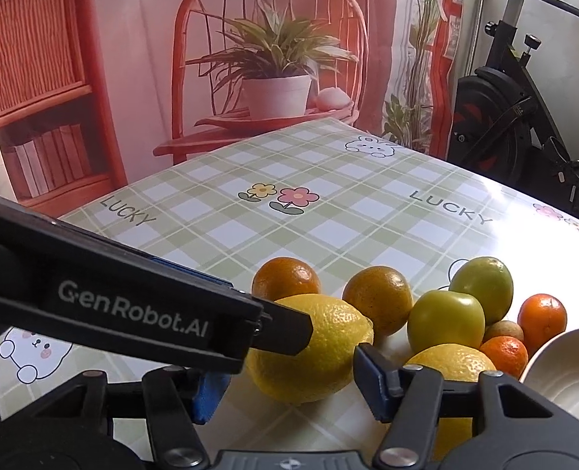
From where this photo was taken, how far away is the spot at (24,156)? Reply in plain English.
I'd say 19.5 inches.
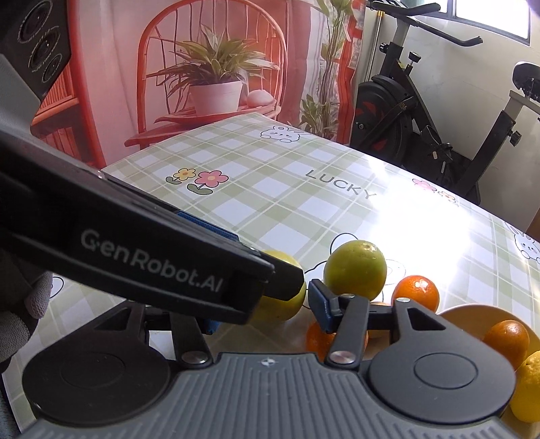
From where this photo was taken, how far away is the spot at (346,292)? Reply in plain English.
I'd say 6.1 inches.
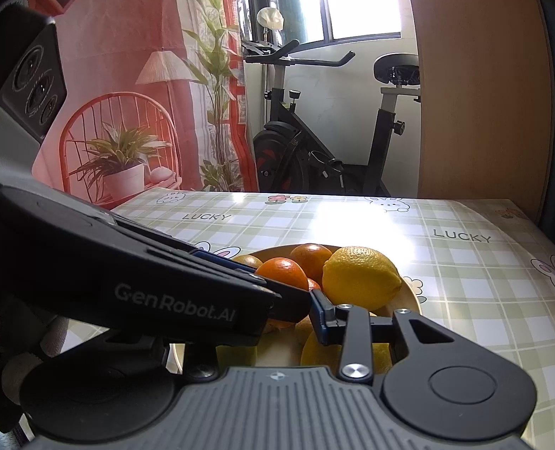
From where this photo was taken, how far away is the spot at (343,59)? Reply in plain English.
I'd say 40.2 inches.
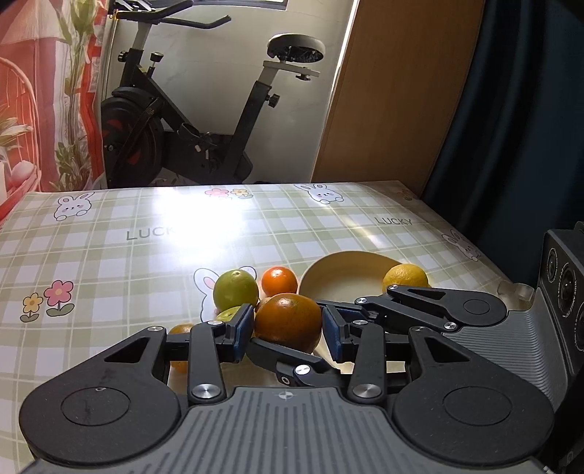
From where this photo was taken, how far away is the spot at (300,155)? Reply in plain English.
I'd say 53.0 inches.
